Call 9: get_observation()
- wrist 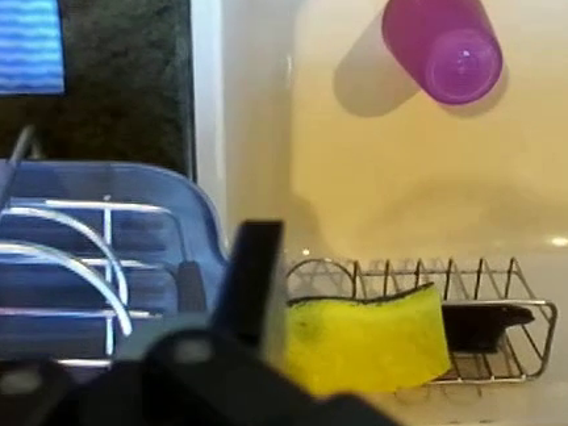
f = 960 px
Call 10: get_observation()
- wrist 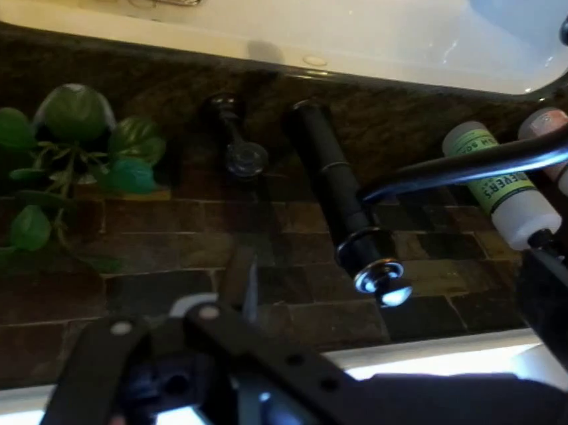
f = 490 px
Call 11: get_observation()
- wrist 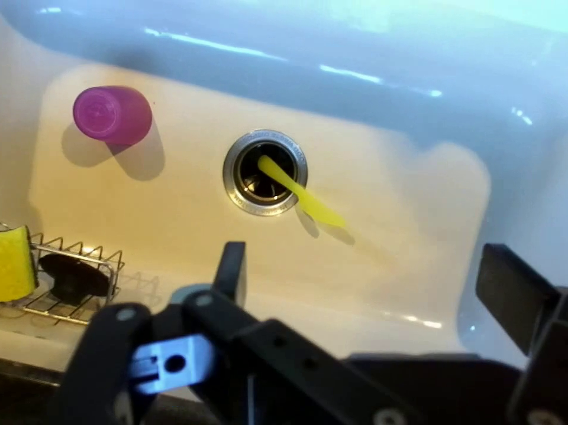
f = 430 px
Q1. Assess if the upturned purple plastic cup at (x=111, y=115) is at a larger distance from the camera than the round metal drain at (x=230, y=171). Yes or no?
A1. no

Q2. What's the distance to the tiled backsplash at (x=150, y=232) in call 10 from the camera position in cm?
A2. 50.1

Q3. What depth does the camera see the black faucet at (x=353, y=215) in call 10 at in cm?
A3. 44.0

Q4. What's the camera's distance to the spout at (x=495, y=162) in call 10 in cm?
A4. 33.8

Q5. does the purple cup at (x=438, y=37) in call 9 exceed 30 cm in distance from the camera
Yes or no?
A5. yes

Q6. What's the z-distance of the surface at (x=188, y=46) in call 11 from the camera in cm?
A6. 54.5

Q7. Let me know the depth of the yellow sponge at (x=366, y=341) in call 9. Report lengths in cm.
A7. 63.0

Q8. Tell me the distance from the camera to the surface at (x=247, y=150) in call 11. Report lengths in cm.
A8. 57.6

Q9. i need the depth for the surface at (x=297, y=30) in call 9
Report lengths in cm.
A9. 68.6

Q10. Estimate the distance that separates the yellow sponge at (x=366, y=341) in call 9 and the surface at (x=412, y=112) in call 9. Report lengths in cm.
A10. 19.4

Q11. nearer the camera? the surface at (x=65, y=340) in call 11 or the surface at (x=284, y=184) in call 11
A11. surface at (x=65, y=340) in call 11

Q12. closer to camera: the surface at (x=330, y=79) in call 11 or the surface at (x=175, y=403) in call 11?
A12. surface at (x=175, y=403) in call 11

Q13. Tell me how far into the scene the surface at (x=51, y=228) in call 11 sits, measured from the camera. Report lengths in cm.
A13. 57.7

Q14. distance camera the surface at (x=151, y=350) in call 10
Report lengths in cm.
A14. 10.9

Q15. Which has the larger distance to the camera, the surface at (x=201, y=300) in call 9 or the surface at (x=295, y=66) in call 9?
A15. surface at (x=295, y=66) in call 9

